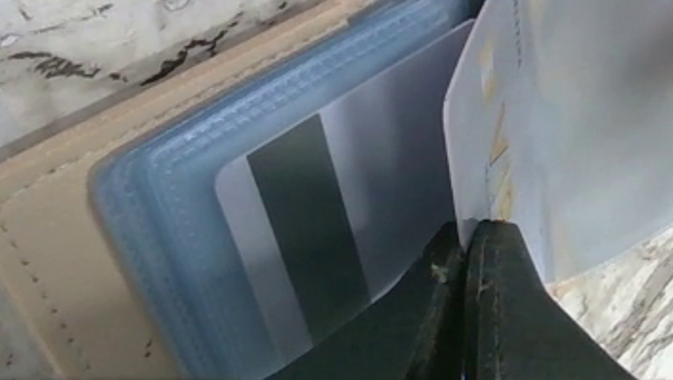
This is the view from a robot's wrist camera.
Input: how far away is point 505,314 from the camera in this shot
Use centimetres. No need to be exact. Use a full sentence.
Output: The camera sees point 505,314 at a depth of 10 centimetres.
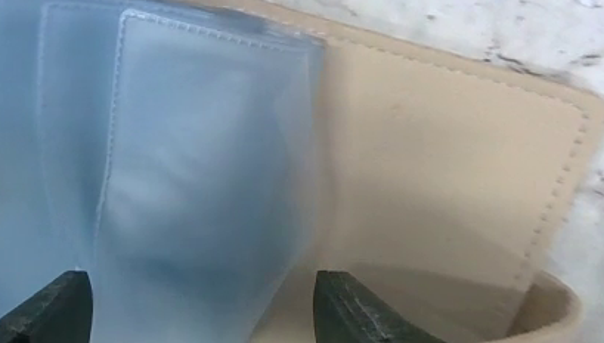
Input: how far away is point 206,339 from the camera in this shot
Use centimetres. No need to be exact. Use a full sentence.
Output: The camera sees point 206,339 at a depth of 16 centimetres.
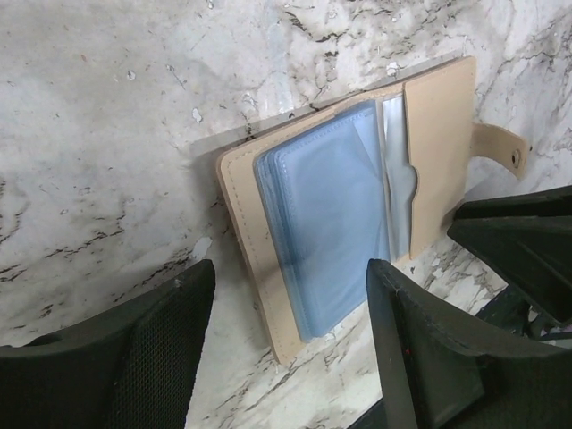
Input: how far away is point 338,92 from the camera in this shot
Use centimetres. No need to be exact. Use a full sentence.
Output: The camera sees point 338,92 at a depth of 17 centimetres.
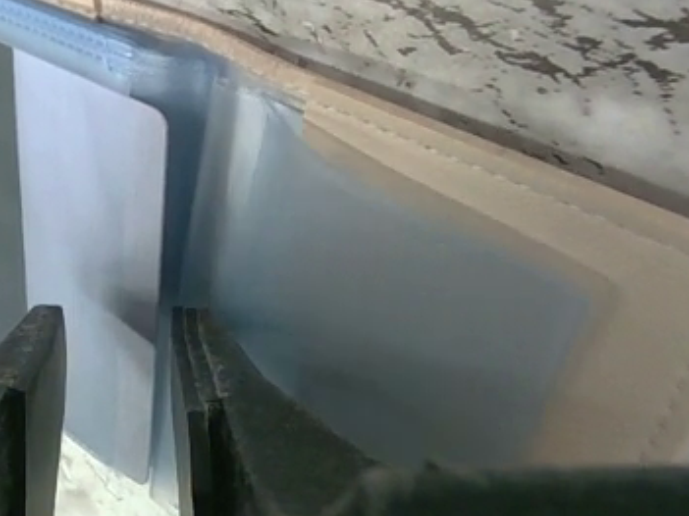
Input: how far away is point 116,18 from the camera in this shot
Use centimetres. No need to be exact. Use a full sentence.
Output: The camera sees point 116,18 at a depth of 14 centimetres.
